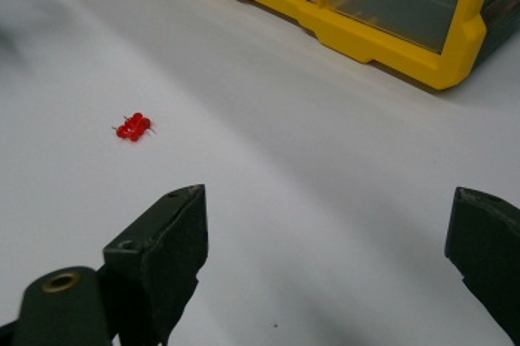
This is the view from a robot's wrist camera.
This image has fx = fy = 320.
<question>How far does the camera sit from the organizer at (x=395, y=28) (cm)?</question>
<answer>around 24.1 centimetres</answer>
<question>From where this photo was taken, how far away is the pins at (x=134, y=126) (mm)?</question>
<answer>around 235 millimetres</answer>
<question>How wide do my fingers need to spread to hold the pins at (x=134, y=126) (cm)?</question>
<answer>around 2.4 centimetres</answer>
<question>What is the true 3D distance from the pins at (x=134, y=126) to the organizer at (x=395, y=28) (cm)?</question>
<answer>around 20.7 centimetres</answer>
